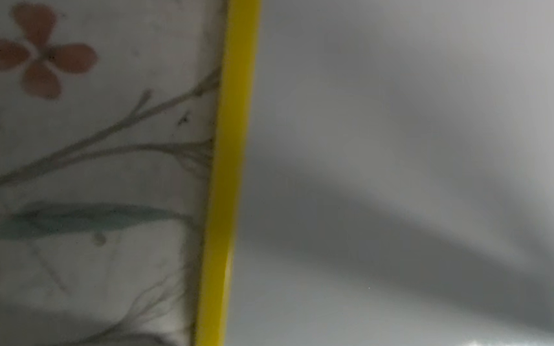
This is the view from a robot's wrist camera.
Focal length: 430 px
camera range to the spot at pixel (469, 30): 0.079 m
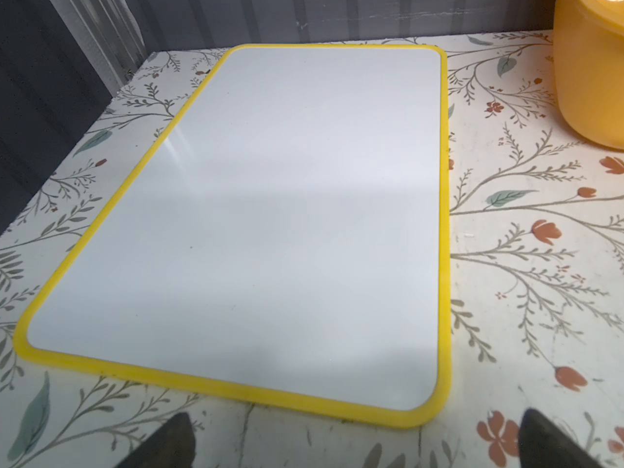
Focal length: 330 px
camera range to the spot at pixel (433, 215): 0.182 m
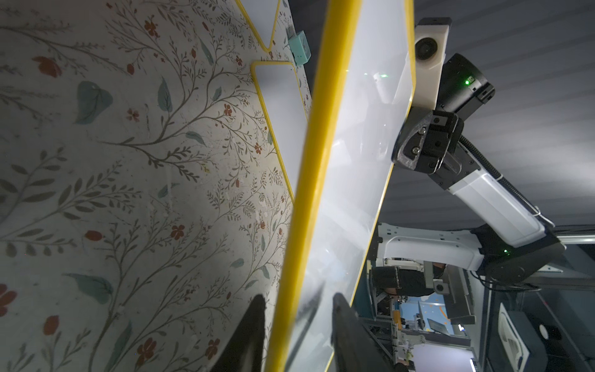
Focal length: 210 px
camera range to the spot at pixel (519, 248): 0.356 m
